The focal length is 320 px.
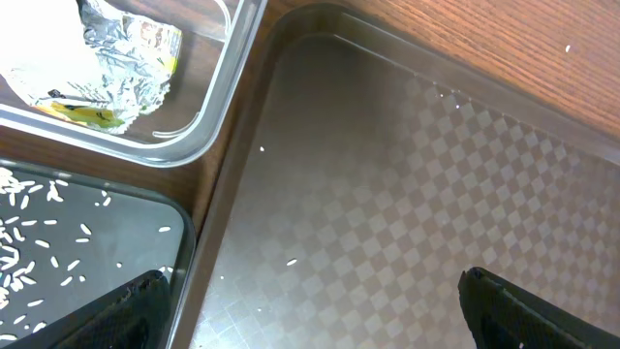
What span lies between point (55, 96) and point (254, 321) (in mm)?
163

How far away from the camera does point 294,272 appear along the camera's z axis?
0.21m

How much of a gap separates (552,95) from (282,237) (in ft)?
0.90

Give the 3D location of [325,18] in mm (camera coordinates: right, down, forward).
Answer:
(10, -108, 216)

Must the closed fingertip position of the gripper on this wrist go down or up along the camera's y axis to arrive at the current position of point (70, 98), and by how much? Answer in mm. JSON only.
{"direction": "up", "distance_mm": 64}

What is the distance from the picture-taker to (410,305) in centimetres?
23.6

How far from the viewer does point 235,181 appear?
0.20 m

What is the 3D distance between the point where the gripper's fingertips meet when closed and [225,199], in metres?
0.12

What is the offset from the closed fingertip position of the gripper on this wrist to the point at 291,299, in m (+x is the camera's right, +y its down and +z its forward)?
(-0.013, 0.049, 0.115)

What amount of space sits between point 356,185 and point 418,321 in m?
0.12

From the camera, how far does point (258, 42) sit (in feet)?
0.67

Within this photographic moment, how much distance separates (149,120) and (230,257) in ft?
0.32

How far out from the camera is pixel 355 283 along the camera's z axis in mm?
224

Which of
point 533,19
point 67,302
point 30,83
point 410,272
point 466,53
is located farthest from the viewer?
point 533,19

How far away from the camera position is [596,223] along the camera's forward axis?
0.29 m

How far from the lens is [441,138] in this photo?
246 millimetres

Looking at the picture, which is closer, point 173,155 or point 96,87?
point 96,87

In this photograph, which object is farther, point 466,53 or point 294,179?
point 466,53

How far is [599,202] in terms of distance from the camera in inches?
11.68

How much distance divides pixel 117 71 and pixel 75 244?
100mm

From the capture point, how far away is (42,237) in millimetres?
172

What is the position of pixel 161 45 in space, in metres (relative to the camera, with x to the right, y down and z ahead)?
(-0.081, -0.070, 0.168)

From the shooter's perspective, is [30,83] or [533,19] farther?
[533,19]

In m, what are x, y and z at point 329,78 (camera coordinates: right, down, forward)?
(0.012, -0.068, 0.220)

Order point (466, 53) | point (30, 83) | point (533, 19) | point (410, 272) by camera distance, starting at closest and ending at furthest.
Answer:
1. point (30, 83)
2. point (410, 272)
3. point (466, 53)
4. point (533, 19)

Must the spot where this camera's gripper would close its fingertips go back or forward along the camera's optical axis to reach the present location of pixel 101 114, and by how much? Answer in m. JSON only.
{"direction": "forward", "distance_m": 0.035}

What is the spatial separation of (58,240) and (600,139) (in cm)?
44.1
